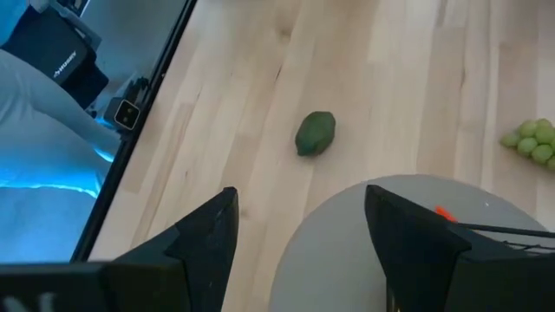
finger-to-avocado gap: 298 millimeters
